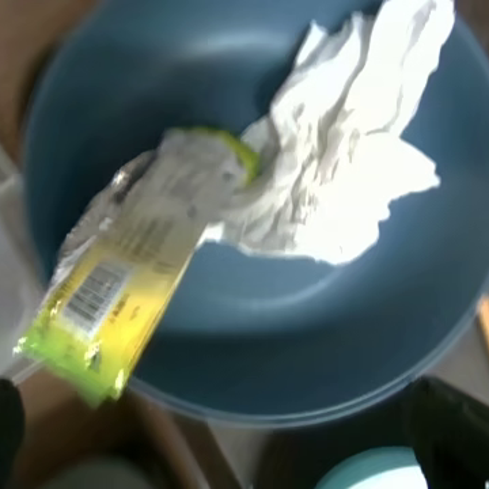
**After a quarter turn to the left, which edge would the white tissue be closer to, the bottom or top?**
top

**Would it be wrong to say the white tissue is in the right half of the picture?**
no

